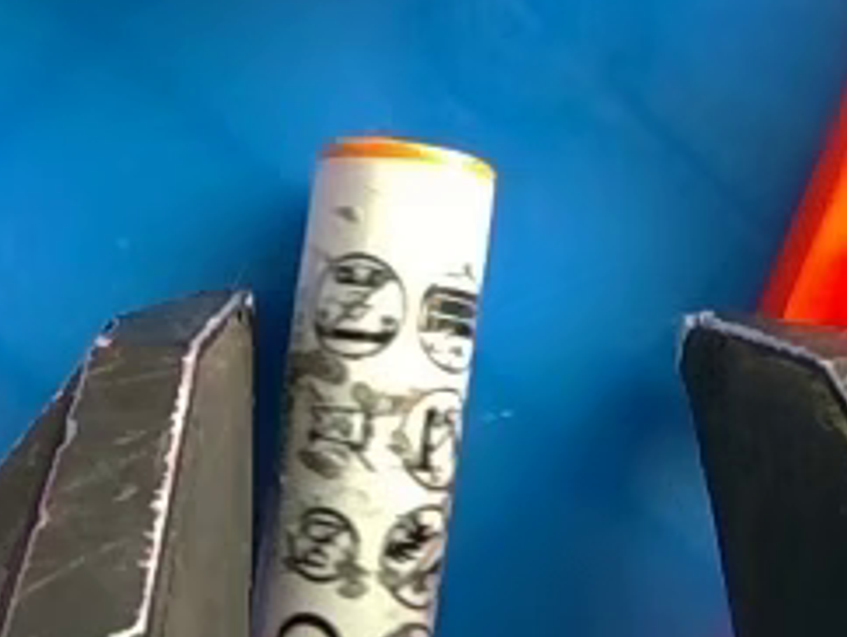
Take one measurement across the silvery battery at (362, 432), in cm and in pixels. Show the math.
Actual size ≈ 1.2 cm
Opposite edges: (284, 421), (457, 446)
Size in pixels = √((457 - 284)² + (446 - 421)²) = 175 px
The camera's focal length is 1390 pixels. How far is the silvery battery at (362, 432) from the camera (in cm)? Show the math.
Depth = focal length · actual size / size in pixels = 1390 · 1.2 / 175 = 9.5 cm
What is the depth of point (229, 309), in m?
0.091
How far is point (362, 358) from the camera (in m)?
0.094
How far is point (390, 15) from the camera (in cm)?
11.3
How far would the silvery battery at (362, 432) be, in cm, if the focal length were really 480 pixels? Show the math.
Depth = focal length · actual size / size in pixels = 480 · 1.2 / 175 = 3.3 cm
